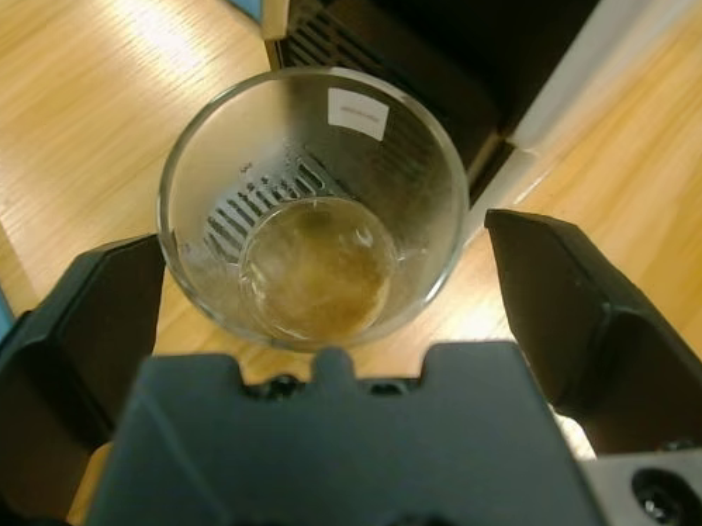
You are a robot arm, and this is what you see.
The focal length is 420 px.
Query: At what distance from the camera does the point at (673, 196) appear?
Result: around 22.6 centimetres
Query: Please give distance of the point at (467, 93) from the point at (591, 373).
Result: around 6.2 centimetres
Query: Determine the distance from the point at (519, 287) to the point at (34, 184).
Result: around 23.5 centimetres
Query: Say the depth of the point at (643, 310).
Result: around 7.5 centimetres
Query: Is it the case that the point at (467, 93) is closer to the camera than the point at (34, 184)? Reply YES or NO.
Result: YES
